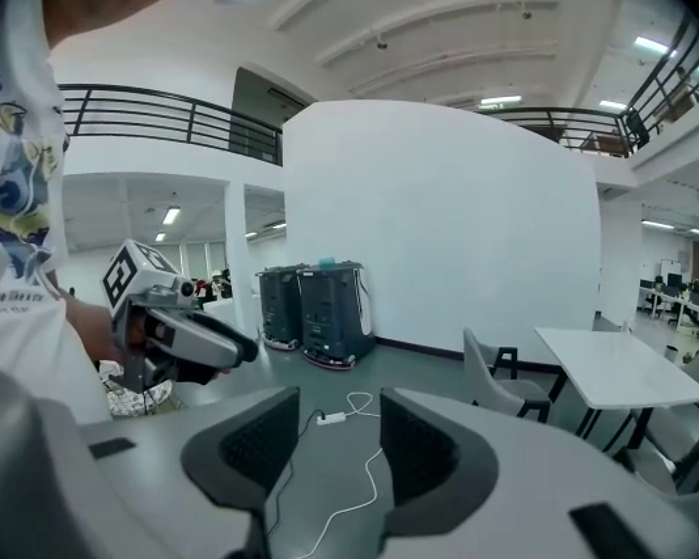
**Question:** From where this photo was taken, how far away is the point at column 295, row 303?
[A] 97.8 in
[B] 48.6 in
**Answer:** A

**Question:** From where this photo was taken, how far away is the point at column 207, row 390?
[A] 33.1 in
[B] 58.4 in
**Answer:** B

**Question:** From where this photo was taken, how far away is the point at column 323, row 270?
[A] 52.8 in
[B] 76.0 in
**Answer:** B

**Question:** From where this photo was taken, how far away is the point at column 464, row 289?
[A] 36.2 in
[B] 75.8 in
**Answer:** B

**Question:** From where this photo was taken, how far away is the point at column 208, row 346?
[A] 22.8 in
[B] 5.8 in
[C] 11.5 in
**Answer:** B

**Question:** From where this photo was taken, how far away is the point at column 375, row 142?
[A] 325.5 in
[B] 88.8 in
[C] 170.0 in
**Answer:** B

